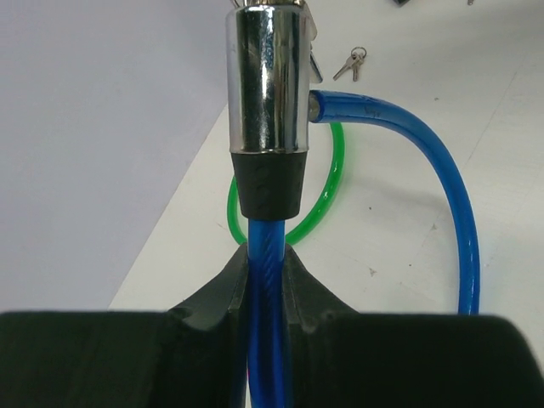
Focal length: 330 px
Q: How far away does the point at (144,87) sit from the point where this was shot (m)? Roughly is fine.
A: 0.53 m
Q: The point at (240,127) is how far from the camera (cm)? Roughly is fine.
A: 10 cm
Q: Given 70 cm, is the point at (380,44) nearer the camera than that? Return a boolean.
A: true
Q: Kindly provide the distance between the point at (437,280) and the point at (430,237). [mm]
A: 35 mm
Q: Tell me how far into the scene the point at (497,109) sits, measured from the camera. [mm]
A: 262 mm
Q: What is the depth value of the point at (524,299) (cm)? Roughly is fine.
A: 20 cm
